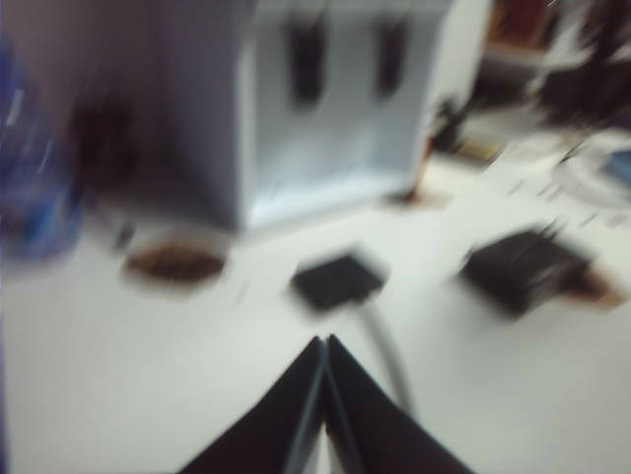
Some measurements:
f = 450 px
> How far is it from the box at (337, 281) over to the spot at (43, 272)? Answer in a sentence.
The vector from the box at (337, 281) to the spot at (43, 272) has a length of 28.7 cm.
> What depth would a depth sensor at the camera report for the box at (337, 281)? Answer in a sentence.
Relative to the camera, the box at (337, 281) sits at a depth of 38.7 cm.
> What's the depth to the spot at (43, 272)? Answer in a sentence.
Along the camera's viewing axis, the spot at (43, 272) is 43.5 cm out.
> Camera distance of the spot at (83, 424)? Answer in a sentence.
The range from the camera to the spot at (83, 424) is 30.1 cm.
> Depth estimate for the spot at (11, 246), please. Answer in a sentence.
From the viewpoint of this photo, the spot at (11, 246) is 42.8 cm away.
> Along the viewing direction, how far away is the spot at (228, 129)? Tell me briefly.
The depth at the spot at (228, 129) is 45.2 cm.
